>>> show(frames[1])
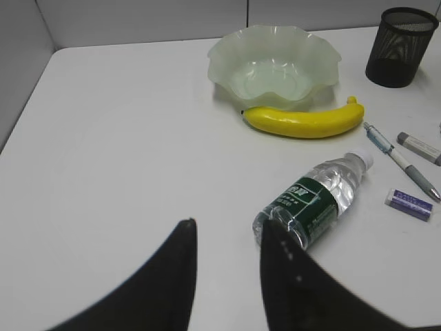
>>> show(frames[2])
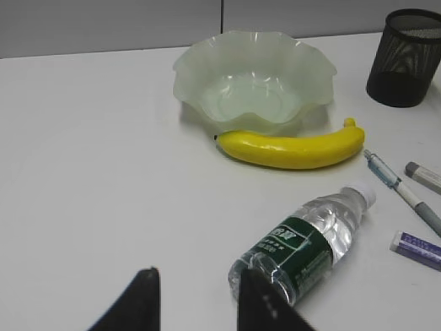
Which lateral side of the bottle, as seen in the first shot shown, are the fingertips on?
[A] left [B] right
A
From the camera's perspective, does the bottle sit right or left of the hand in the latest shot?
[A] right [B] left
A
